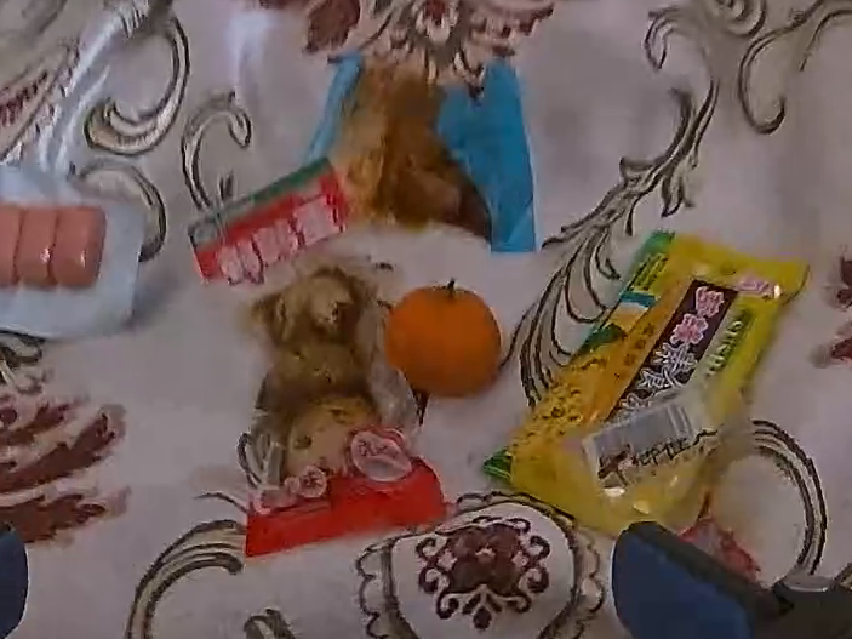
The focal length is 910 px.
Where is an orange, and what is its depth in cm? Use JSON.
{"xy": [440, 337], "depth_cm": 27.6}
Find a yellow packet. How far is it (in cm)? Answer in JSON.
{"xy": [622, 437], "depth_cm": 23.4}
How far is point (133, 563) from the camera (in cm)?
25.4
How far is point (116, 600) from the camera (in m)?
0.25
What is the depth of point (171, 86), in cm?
35.2
